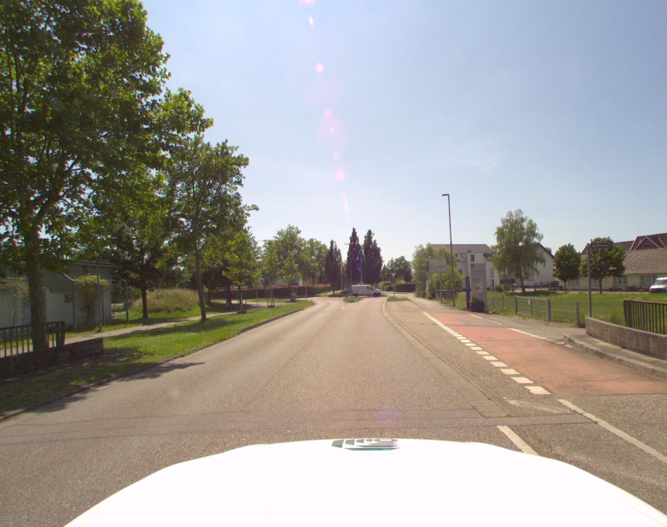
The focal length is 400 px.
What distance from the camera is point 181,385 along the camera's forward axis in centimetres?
683

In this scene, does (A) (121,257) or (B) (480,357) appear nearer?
(B) (480,357)

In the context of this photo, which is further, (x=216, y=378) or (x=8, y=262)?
(x=8, y=262)

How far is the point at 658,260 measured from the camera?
60.0 metres

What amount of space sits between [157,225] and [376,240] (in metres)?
50.4

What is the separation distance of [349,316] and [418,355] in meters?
13.9

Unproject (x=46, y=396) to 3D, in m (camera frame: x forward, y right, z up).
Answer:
(6.60, -4.50, -2.09)

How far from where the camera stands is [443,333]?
42.0 feet

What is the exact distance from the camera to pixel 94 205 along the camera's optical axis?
15941mm

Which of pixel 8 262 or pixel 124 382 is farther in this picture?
pixel 8 262

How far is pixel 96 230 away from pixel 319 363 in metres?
13.3

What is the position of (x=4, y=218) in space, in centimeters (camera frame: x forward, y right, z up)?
(1052, -798, 105)

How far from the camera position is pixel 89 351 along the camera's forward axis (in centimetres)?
1057

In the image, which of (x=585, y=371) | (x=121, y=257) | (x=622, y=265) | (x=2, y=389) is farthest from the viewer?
(x=622, y=265)

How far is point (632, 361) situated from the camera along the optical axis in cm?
675

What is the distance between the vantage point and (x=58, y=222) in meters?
15.3

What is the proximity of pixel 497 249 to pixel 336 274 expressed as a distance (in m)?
28.3

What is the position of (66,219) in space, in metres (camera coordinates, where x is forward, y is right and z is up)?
(15.16, -9.40, 1.49)

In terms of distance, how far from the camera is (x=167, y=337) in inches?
655

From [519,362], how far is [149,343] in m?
11.8

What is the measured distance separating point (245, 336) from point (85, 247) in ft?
20.8

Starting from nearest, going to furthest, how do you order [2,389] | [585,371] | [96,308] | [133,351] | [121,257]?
[585,371] < [2,389] < [133,351] < [96,308] < [121,257]

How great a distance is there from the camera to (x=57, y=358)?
9513 mm
